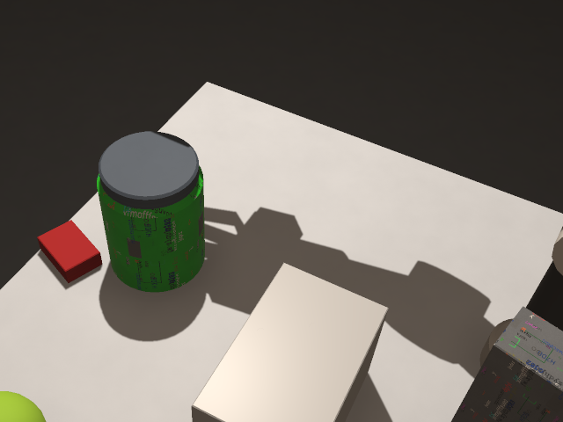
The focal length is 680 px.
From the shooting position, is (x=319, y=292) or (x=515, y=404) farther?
(x=319, y=292)

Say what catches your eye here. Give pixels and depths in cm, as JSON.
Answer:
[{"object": "jar", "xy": [152, 210], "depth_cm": 55.0}, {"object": "block", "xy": [69, 251], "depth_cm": 63.3}]

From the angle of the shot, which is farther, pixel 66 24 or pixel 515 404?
pixel 66 24

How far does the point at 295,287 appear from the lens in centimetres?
52.5

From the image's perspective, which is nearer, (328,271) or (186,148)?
(186,148)

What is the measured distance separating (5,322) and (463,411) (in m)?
0.39

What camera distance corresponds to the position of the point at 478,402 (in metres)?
0.47

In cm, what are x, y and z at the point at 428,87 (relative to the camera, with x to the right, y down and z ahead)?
(40.7, -34.2, 189.0)

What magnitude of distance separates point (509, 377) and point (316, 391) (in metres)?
0.13

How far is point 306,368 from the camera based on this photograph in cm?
47.8

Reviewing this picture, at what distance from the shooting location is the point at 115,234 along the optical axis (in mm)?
578

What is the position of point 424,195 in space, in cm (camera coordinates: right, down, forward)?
(15.5, -1.7, 74.2)

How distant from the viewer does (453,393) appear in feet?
1.91

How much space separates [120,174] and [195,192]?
0.06 meters

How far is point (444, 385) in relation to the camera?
0.59m

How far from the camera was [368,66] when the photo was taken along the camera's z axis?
1.94 m

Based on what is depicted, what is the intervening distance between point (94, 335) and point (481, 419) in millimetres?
327

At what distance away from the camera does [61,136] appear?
1.65 metres
